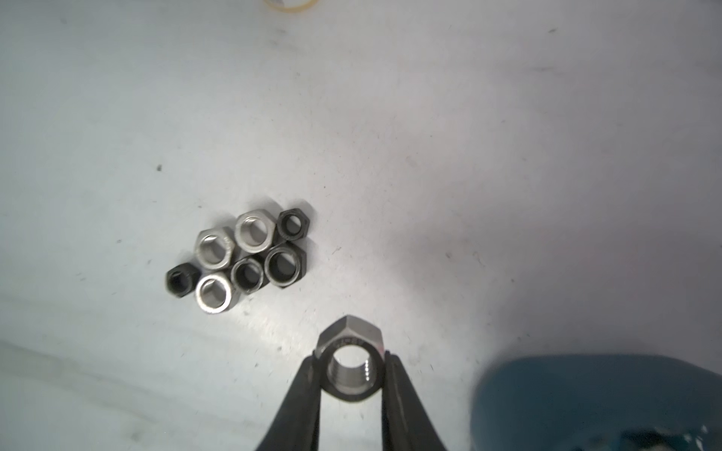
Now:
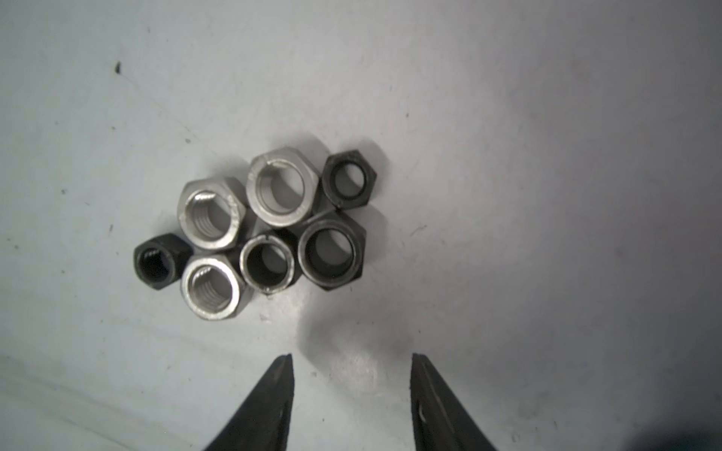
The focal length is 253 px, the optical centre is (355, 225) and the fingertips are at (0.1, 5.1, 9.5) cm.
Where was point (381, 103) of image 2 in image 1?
[310, 181]
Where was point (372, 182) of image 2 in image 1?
[306, 224]
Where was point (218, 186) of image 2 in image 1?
[218, 232]
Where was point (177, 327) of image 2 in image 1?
[190, 324]
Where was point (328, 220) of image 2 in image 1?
[281, 247]
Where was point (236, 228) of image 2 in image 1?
[229, 256]
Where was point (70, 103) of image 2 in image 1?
[128, 188]
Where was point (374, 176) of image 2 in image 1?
[307, 221]
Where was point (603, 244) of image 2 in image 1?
[438, 252]
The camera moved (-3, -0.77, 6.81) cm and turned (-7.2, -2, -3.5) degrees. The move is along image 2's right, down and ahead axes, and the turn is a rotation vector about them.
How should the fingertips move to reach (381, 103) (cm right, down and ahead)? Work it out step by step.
Match in image 1: (310, 181)
Lens distortion: small
Without the rotation = (310, 181) rotated by (7.2, 2, 3.5) degrees = (322, 145)
Parallax in x = 322 - 381 = -59 px
Pixels from centre = 322 - 355 = -33 px
Depth = (focal length × move right - pixels from centre × move ahead) / parallax = (253 × (-3) - (-33) × 6.81) / (-59) = (-759 - (-224.73)) / (-59) = -534.27 / (-59) = 9.1 cm
Right of the camera ≈ 1.0 cm
Down from the camera ≈ -4.1 cm
From the fingertips = (right, down, depth) - fingertips = (1.0, -4.1, 9.1) - (0.1, 5.1, 9.5) = (0.9, -9.2, -0.4) cm
Between the fingers? no
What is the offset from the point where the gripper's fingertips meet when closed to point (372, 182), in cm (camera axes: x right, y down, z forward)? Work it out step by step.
Match in image 1: (306, 224)
Lens distortion: small
Without the rotation = (306, 224) rotated by (7.2, 2, 3.5) degrees = (316, 189)
Parallax in x = 316 - 372 = -56 px
Pixels from centre = 316 - 355 = -39 px
Depth = (focal length × move right - pixels from centre × move ahead) / parallax = (253 × (-3) - (-39) × 6.81) / (-56) = (-759 - (-265.59)) / (-56) = -493.41 / (-56) = 8.8 cm
Right of the camera = (x - centre x) × depth / focal length = (372 - 355) × 8.8 / 253 = 0.6 cm
Down from the camera = (y - centre y) × depth / focal length = (182 - 225) × 8.8 / 253 = -1.5 cm
From the fingertips = (right, down, depth) - fingertips = (0.6, -1.5, 8.8) - (0.1, 5.1, 9.5) = (0.5, -6.6, -0.7) cm
Between the fingers? no
